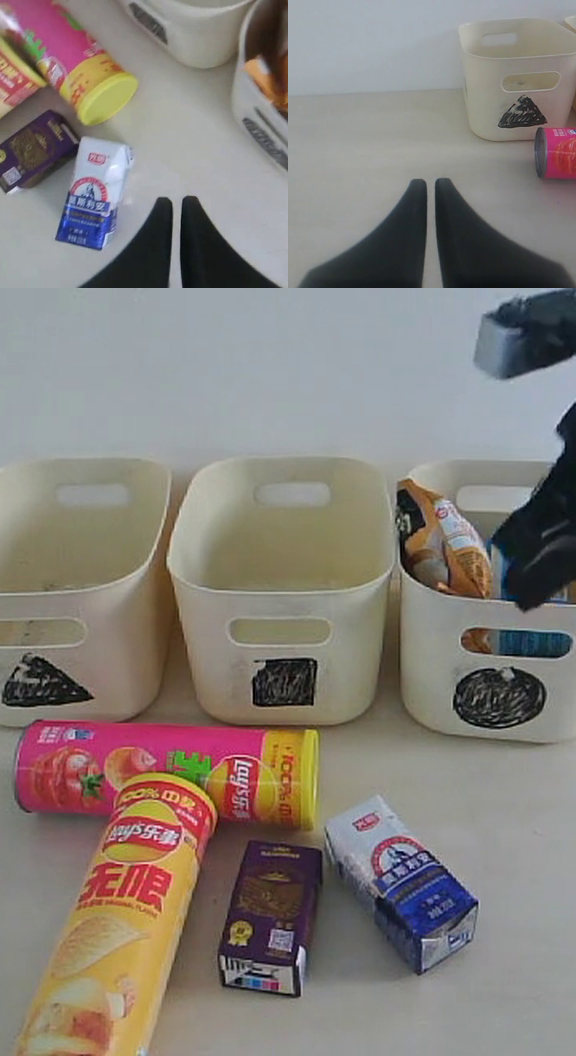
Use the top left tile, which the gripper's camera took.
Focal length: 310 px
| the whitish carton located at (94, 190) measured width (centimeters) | 5 |
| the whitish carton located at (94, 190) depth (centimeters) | 28 |
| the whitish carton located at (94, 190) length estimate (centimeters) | 10 |
